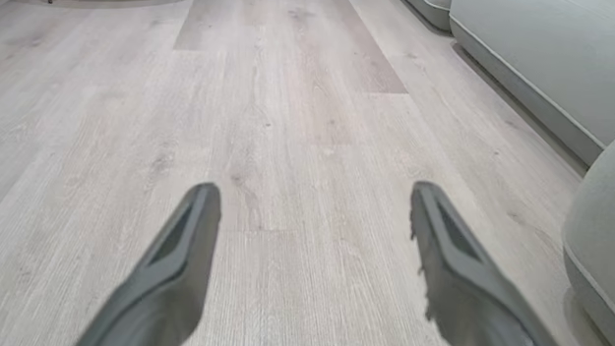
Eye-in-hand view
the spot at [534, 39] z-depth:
1.201 m
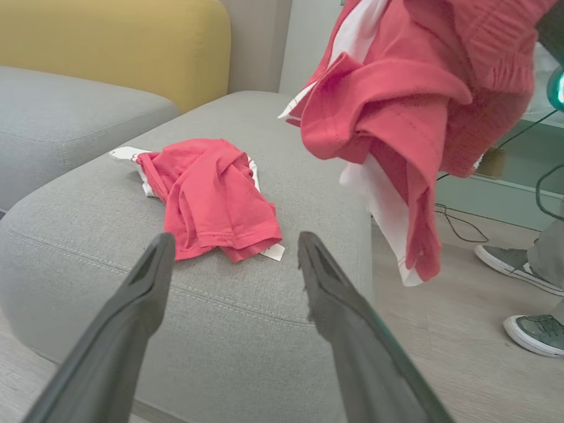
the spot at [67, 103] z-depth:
0.782 m
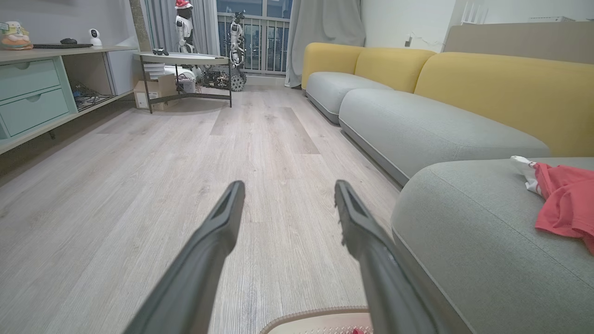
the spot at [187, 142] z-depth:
1.438 m
